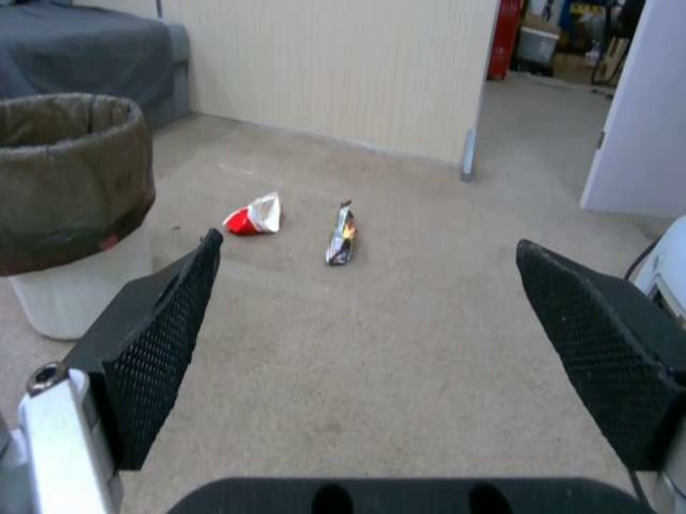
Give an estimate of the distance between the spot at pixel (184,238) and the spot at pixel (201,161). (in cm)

43.2 centimetres

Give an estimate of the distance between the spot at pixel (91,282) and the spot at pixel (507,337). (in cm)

73.9 centimetres

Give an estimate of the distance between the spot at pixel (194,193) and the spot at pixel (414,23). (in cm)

89.3 centimetres

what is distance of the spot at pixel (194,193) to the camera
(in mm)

1031 millimetres

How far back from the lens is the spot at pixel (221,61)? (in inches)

58.9 inches

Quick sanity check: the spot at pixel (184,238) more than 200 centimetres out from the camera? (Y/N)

N

